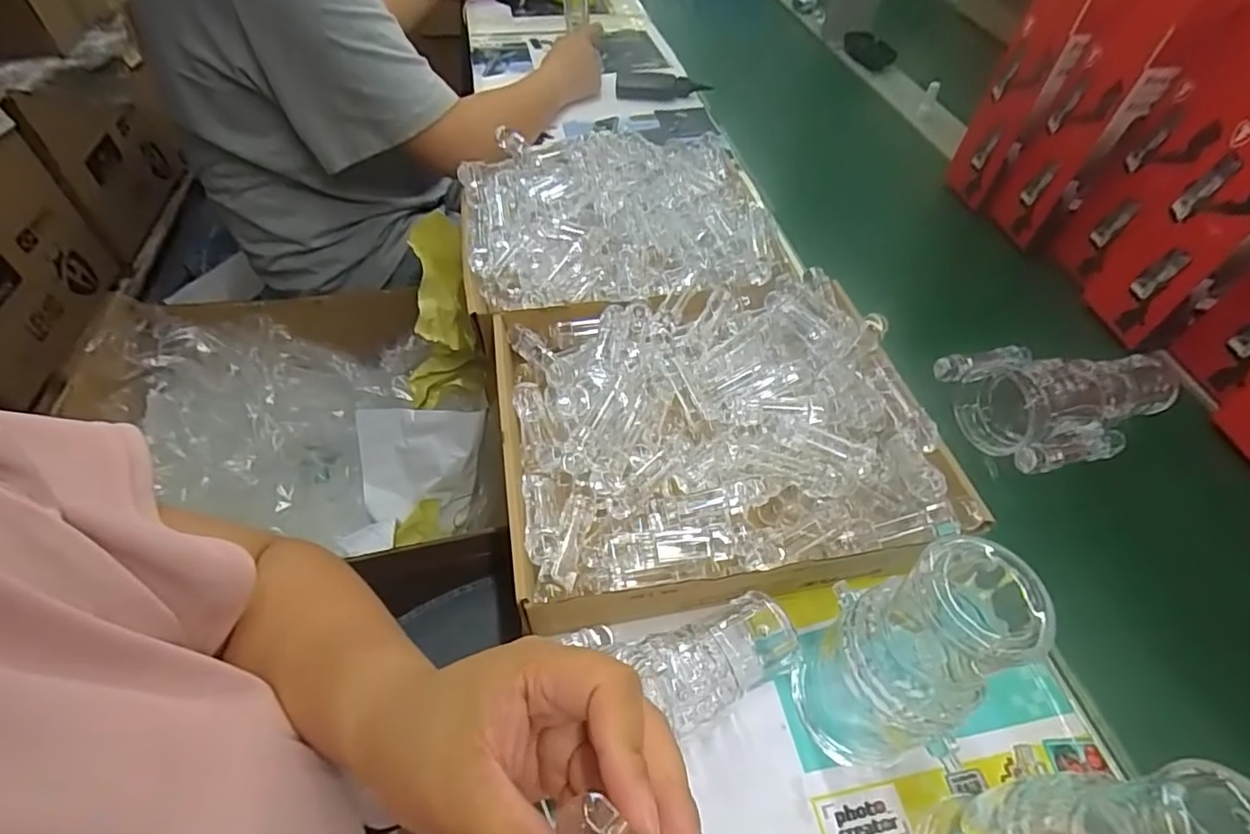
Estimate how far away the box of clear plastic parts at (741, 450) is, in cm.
46.3
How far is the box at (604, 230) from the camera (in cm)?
62.4
